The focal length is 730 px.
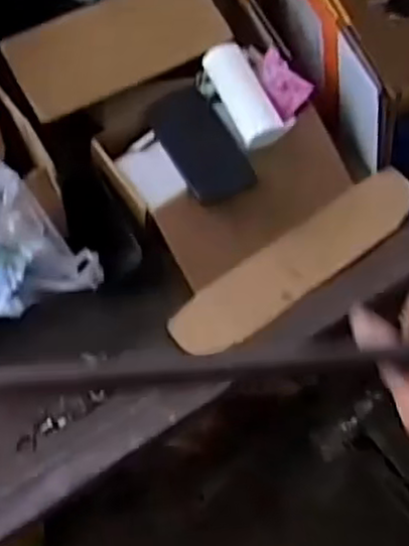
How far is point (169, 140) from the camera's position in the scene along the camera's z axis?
87.9 cm

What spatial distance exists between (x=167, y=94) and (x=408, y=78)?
0.973 m

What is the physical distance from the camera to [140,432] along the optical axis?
0.803m

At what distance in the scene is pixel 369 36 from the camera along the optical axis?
1.679 metres

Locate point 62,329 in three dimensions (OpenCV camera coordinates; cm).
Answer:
(-16.7, 6.7, 85.9)

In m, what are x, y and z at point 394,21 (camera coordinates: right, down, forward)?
(0.438, -0.580, 1.663)

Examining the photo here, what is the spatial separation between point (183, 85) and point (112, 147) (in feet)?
0.391

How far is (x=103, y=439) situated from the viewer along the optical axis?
2.642 ft

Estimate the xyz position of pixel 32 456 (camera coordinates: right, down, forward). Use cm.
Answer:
(-18.3, 19.5, 78.8)

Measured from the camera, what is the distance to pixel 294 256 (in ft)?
2.916

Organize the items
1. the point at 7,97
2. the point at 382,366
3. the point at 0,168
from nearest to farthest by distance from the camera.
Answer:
1. the point at 382,366
2. the point at 0,168
3. the point at 7,97

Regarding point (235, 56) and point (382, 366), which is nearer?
point (382, 366)

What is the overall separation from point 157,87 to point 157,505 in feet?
2.638

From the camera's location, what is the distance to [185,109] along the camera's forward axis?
0.901m

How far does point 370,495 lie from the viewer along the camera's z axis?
1.527 m

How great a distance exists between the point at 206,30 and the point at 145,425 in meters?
0.484

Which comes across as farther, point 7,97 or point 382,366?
point 7,97

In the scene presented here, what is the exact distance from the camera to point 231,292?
2.819 ft

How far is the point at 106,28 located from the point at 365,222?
40.3 centimetres

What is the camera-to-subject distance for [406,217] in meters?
0.910

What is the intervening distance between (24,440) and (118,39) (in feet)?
1.598

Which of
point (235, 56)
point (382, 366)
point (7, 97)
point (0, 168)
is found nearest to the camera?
point (382, 366)
